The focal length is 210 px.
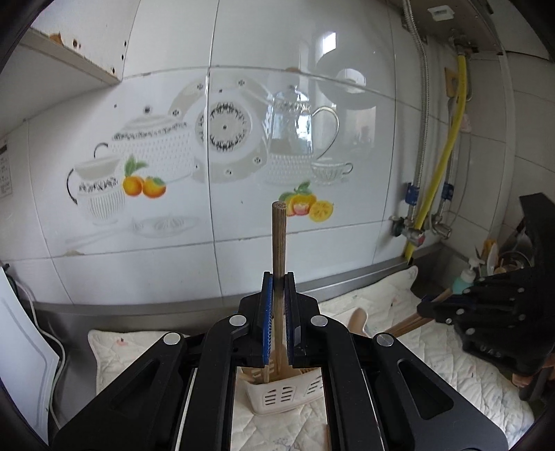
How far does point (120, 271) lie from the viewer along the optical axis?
273 mm

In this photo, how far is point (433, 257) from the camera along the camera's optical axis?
0.523 metres

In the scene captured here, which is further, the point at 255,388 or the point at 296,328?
the point at 255,388

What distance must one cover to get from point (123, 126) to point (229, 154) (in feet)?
0.516

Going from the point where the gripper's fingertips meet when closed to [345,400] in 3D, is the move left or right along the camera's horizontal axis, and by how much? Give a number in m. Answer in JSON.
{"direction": "right", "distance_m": 0.018}

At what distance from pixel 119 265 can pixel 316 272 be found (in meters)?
0.358

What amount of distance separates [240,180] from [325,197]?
0.471 feet

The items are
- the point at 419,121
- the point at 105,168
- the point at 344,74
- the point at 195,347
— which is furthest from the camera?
the point at 419,121

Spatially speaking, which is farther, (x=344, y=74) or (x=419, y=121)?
(x=419, y=121)

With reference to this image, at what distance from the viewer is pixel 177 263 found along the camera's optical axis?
0.304 meters

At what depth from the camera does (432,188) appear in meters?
0.391

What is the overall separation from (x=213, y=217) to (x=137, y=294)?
0.660ft

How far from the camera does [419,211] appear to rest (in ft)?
1.464

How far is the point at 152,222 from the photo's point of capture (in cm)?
26.7

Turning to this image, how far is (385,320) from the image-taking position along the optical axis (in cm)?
42.7

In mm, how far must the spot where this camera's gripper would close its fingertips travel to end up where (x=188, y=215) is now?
205

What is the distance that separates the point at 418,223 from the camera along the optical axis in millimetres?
446

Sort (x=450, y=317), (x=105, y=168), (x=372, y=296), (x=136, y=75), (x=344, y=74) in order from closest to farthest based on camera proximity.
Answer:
(x=450, y=317) → (x=136, y=75) → (x=105, y=168) → (x=344, y=74) → (x=372, y=296)

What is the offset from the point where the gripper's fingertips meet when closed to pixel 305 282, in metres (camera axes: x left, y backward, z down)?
(-0.051, -0.273, 0.078)

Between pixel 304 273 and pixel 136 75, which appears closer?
pixel 136 75

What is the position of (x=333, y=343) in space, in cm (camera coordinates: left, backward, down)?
(-1.9, -6.6, 4.2)

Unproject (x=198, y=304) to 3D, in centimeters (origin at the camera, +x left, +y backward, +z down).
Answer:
(14.1, -33.2, 13.7)

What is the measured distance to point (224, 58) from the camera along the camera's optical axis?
0.701ft

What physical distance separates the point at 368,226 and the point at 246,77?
34.6cm

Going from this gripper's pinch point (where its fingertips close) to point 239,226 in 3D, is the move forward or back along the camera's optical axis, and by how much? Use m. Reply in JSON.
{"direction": "forward", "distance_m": 0.186}

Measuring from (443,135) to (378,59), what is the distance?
279 mm

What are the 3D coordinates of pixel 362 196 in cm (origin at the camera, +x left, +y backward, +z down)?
(-15.2, -37.2, -5.2)
